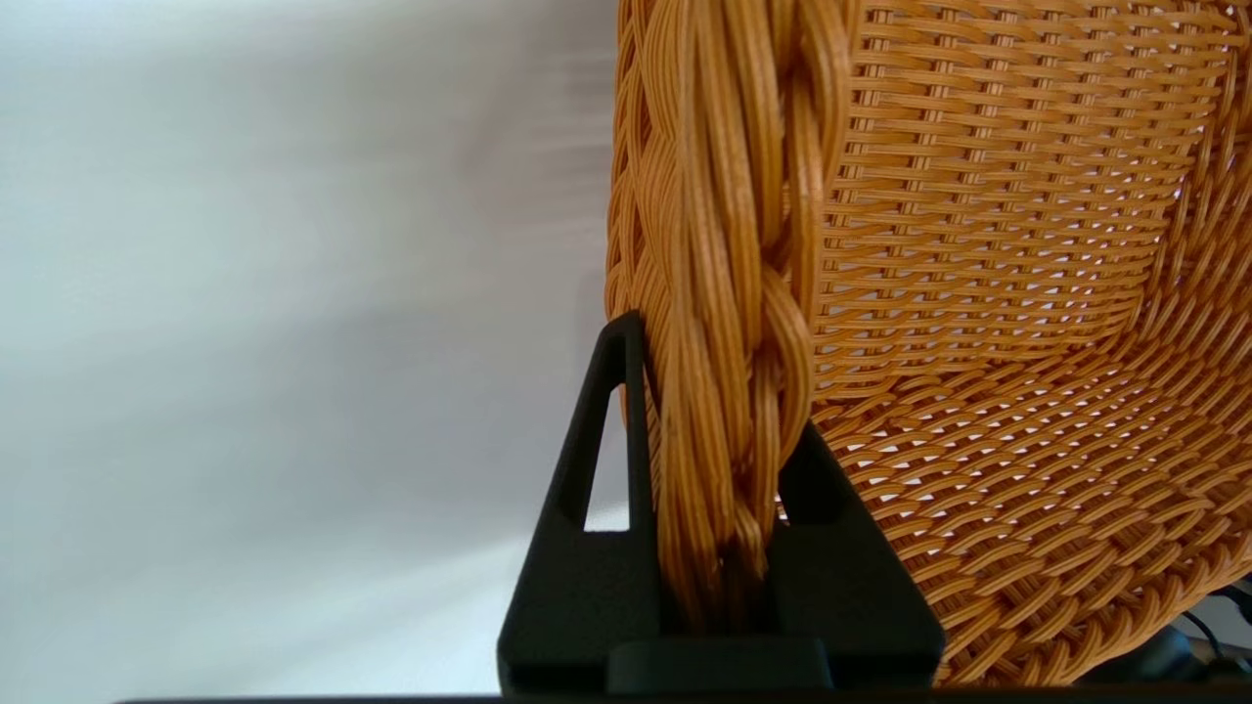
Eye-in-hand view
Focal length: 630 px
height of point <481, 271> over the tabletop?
about 0.0 centimetres
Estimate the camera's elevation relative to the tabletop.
about 17.3 centimetres
